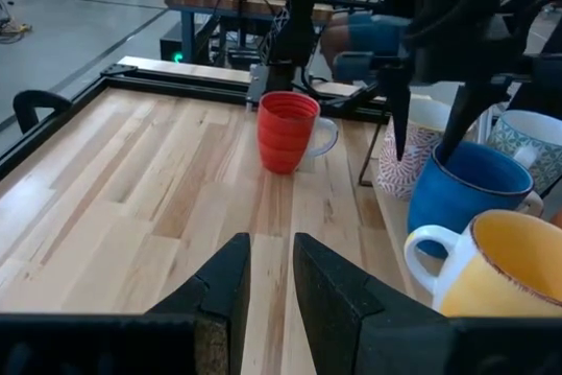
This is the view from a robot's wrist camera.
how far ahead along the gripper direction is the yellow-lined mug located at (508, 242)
141 millimetres
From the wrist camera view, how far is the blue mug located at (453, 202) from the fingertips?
264 millimetres
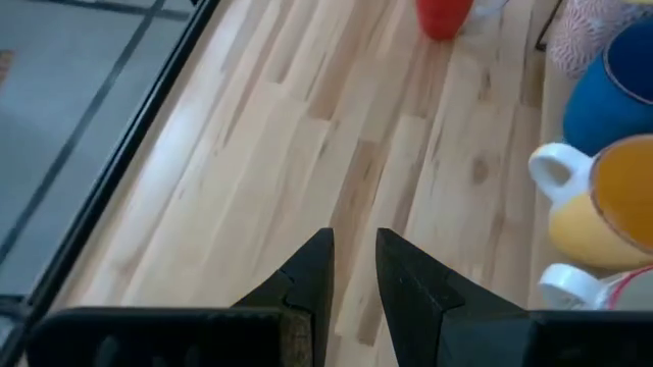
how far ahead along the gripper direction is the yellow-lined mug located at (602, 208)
103 millimetres
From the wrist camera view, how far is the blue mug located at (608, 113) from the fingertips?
269 millimetres
